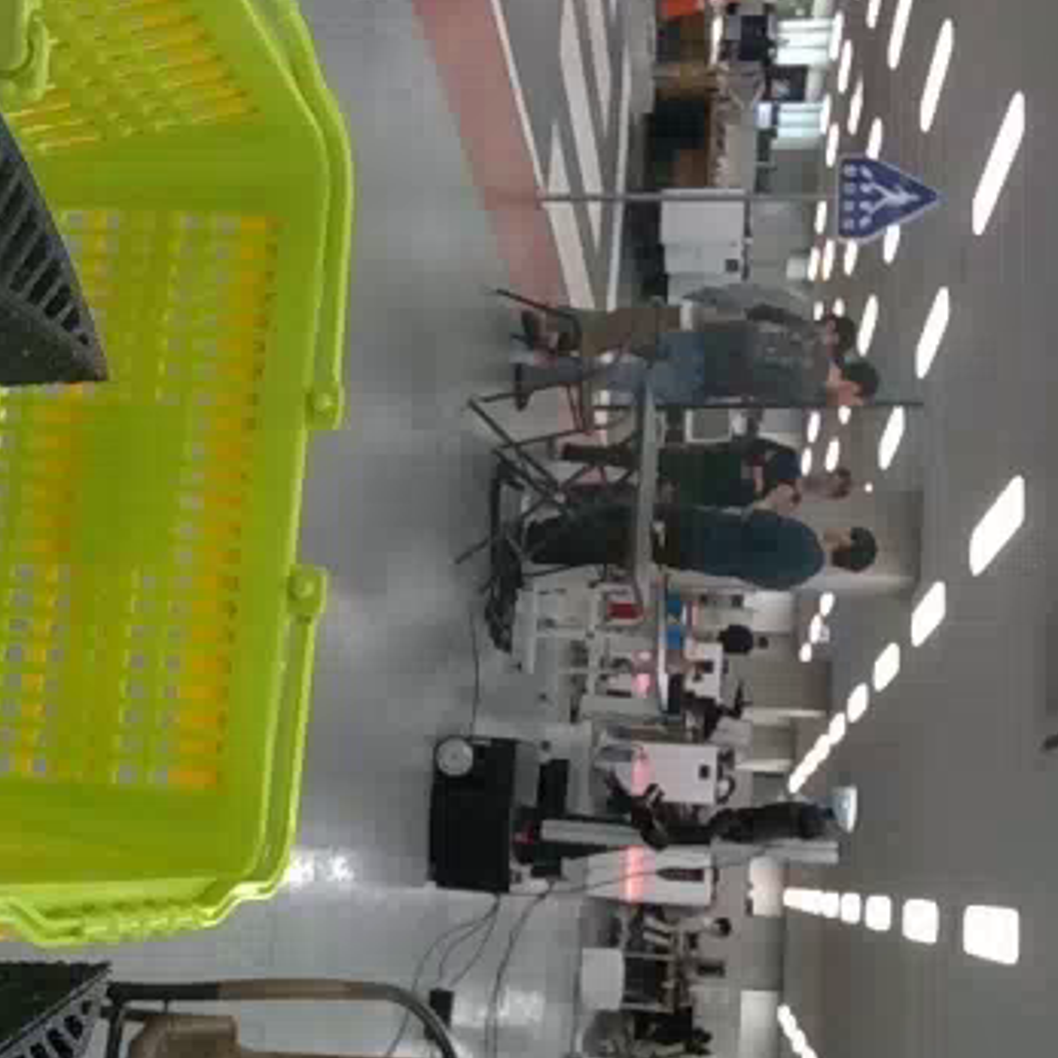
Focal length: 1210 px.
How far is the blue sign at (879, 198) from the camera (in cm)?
588.9
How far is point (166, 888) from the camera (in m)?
0.43
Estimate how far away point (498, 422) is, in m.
5.68
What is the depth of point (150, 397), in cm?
53.5
